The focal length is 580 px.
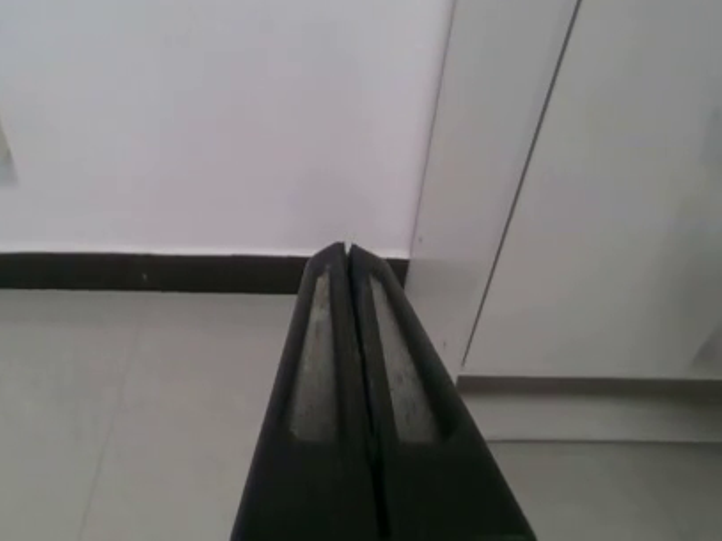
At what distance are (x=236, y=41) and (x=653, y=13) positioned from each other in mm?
392

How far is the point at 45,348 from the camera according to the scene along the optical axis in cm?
70.4

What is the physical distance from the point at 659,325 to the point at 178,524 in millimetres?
517

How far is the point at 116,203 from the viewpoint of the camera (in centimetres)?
70.2

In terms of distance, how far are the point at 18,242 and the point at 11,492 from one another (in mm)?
323

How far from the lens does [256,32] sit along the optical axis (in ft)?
1.956

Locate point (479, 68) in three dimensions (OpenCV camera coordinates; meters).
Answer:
(0.099, -0.174, 0.514)

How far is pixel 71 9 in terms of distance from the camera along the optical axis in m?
0.559

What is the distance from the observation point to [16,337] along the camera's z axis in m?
0.709

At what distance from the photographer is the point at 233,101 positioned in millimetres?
639

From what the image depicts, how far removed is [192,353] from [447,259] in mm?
348

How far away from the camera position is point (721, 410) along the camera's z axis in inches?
29.71

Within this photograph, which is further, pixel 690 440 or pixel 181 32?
pixel 690 440

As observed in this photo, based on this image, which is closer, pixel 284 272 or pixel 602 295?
pixel 602 295

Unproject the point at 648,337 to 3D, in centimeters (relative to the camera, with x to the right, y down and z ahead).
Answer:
(27.3, 6.5, 58.1)

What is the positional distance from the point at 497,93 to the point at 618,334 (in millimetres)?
264

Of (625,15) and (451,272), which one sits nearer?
(625,15)

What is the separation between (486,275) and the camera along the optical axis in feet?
1.655

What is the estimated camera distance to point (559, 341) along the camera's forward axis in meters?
0.571

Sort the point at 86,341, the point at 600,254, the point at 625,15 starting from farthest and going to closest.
the point at 86,341 > the point at 600,254 > the point at 625,15

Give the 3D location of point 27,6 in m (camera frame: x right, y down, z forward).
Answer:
(-0.337, -0.267, 0.551)

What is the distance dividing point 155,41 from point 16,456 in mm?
483

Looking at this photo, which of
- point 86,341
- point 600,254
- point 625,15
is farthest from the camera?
point 86,341
